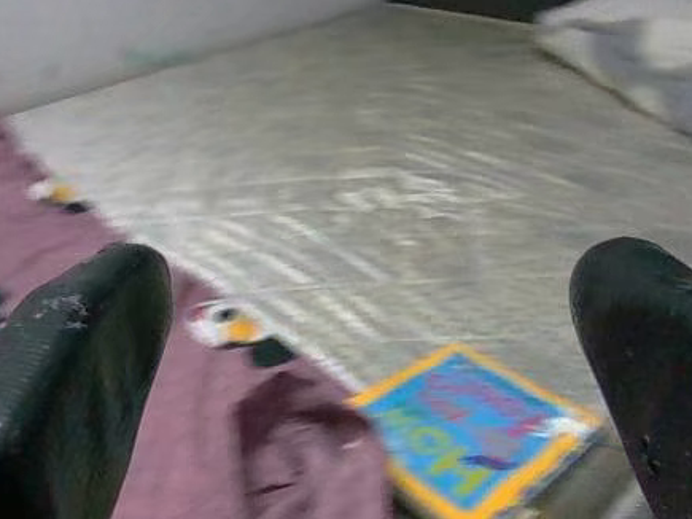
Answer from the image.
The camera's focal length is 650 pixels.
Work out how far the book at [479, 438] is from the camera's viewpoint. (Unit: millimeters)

roughly 539 millimeters

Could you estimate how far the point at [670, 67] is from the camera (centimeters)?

roughly 106.4 centimeters

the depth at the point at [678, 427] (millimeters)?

roughly 76 millimeters

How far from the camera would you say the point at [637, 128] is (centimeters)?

roughly 107.7 centimeters

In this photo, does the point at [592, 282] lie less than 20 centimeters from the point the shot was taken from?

yes

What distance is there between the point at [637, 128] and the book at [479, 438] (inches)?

roughly 29.4 inches

